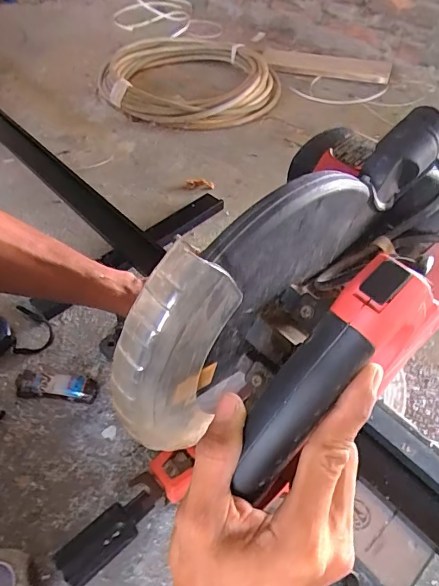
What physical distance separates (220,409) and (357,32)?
4.262ft

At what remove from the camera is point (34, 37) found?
1400 millimetres

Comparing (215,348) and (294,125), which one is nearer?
(215,348)

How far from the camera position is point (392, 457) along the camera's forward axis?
0.433 m

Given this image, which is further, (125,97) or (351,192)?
(125,97)

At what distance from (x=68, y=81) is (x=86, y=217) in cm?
69.3

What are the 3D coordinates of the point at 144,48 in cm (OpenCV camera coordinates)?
(-21.5, -69.8, 124.0)

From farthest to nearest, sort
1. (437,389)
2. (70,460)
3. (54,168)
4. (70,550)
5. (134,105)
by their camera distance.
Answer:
1. (134,105)
2. (54,168)
3. (437,389)
4. (70,460)
5. (70,550)

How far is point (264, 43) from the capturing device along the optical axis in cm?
136.3

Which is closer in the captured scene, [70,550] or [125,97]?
[70,550]

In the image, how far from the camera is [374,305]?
0.200m

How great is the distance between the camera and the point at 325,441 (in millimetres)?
207

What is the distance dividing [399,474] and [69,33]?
5.133 feet

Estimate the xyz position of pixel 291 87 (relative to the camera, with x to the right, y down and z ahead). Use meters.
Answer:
(0.188, -0.538, 1.135)

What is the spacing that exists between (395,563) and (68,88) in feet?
3.946

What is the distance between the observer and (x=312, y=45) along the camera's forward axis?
1.345 metres

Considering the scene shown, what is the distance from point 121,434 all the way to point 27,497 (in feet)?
0.394

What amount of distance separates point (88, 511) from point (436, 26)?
1.252 m

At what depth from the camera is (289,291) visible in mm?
343

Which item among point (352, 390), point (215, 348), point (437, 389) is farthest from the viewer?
point (437, 389)

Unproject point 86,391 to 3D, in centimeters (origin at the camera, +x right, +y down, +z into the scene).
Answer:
(-17.4, 12.9, 56.9)

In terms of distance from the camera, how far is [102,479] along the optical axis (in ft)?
1.651

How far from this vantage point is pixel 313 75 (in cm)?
116.1
